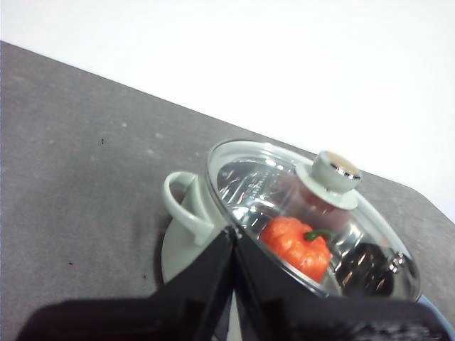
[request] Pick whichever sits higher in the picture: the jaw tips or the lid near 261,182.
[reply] The lid near 261,182 is higher in the picture.
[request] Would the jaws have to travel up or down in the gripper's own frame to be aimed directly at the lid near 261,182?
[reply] Move the gripper down.
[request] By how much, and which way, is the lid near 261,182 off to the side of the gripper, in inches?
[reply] Probably 1.5 in to the right.
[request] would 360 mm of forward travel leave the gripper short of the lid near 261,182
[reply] no
